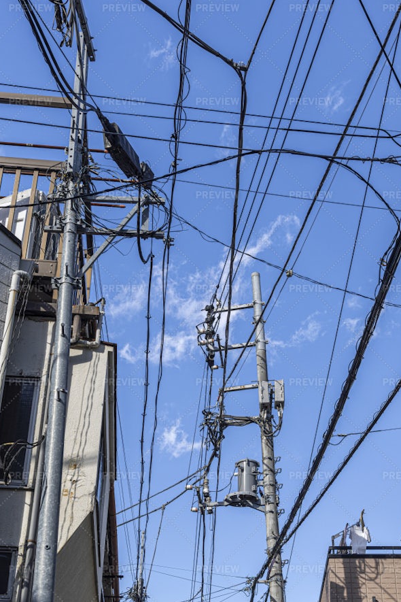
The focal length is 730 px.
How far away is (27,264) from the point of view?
1071 cm

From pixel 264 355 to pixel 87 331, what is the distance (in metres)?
5.70

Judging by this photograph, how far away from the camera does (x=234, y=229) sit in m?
9.86

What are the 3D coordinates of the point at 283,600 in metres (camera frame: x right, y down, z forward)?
(1.42, 5.16, 12.53)

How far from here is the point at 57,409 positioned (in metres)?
7.54

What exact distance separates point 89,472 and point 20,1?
578 centimetres

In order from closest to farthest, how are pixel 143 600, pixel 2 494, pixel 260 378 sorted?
pixel 2 494, pixel 260 378, pixel 143 600

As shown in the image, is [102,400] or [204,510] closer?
[102,400]

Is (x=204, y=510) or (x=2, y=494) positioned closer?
(x=2, y=494)

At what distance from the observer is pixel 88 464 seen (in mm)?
9674

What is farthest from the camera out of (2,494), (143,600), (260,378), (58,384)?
(143,600)

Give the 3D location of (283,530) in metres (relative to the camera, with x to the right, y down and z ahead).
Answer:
(1.45, 3.99, 12.61)

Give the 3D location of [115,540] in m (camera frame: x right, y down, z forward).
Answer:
(-1.90, 5.32, 16.20)

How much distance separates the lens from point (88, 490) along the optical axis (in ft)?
31.1

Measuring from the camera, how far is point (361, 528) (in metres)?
18.3

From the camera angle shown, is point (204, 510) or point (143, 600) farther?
point (143, 600)

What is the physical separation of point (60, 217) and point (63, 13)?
271cm

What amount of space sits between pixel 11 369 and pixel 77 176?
285cm

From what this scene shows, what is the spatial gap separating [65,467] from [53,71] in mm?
5058

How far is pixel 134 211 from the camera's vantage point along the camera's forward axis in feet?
32.5

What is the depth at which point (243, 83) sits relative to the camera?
27.0 feet

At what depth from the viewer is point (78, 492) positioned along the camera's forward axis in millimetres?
9449

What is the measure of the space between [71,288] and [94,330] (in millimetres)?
2924
